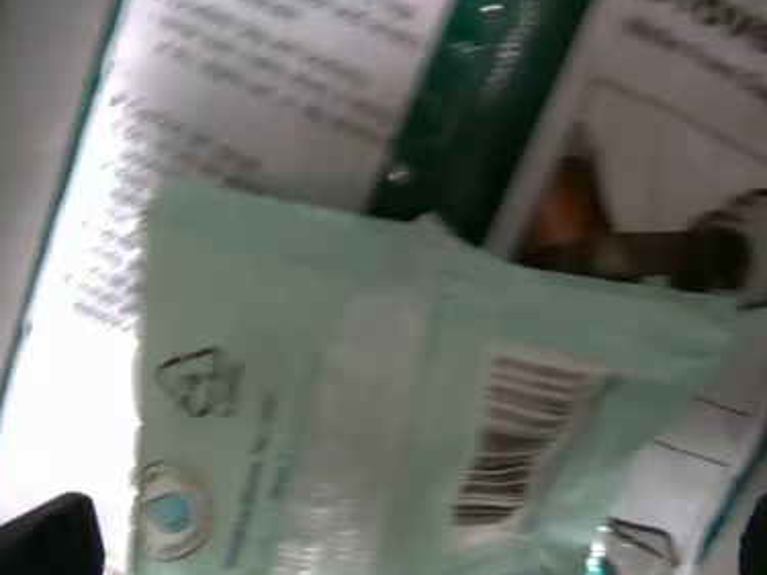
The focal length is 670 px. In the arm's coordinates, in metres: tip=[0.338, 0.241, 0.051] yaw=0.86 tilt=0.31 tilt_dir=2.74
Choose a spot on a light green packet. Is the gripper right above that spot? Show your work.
Light green packet: at (453, 385)
Where the gripper would land: (421, 467)
Error right in the image: about 0.006 m
Error up in the image: about 0.019 m
Image right, in the arm's axes = (cos(yaw), sin(yaw)) = (cos(0.86), sin(0.86)) = (0.652, 0.758)
Image up, in the arm's axes = (-sin(yaw), cos(yaw)) = (-0.758, 0.652)
Move = error right * image right + error up * image up = 0.006 * (0.652, 0.758) + 0.019 * (-0.758, 0.652) = (-0.010, 0.017) m
Target = tip + move = (0.338, 0.241) + (-0.010, 0.017) = (0.328, 0.258) m
Length of the move = sqrt((-0.010)^2 + 0.017^2) = 0.01972 m
Lined up (within 0.02 m)? 0.01972 < 0.02, so yes
